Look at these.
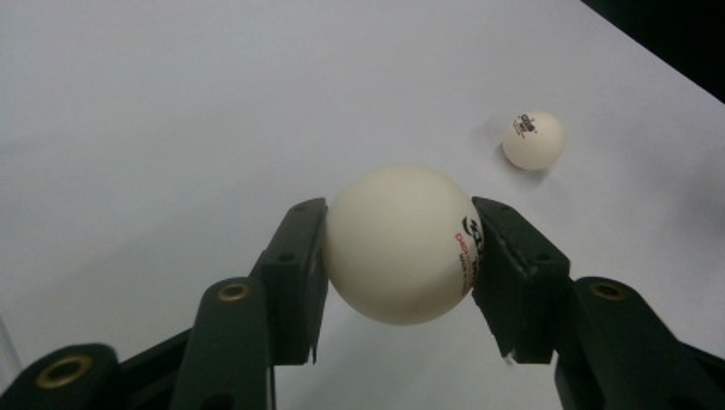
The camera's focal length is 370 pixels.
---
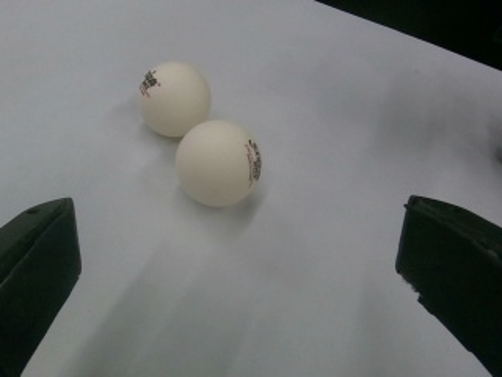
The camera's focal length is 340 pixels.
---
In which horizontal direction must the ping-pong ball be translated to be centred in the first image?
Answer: left
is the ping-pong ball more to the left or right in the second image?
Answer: left
